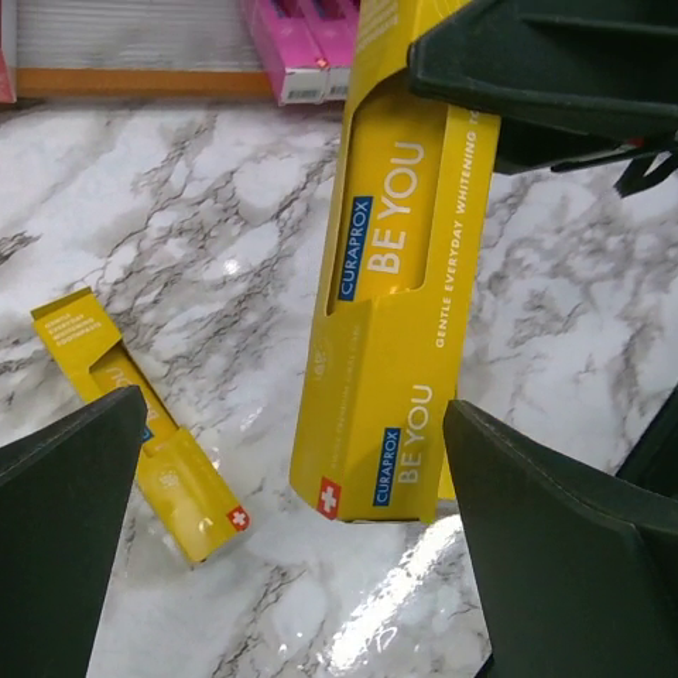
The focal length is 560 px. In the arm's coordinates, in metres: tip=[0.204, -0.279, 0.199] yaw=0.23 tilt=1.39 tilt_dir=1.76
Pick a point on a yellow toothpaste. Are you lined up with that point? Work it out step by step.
Yellow toothpaste: at (181, 483)
Going straight down, the gripper lands at: (230, 524)
Error right in the image ≈ -0.026 m
Error up in the image ≈ 0.019 m
Image right, in the arm's axes = (cos(yaw), sin(yaw)) = (cos(0.23), sin(0.23)) = (0.974, 0.228)
Image up, in the arm's axes = (-sin(yaw), cos(yaw)) = (-0.228, 0.974)
Move = error right × image right + error up × image up = -0.026 × (0.974, 0.228) + 0.019 × (-0.228, 0.974) = (-0.030, 0.013) m
Target = tip + move = (0.204, -0.279) + (-0.030, 0.013) = (0.174, -0.266) m
Length of the move = √((-0.030)² + 0.013²) = 0.033 m
Lined up (within 0.02 m)? 0.033 ≥ 0.02, so no
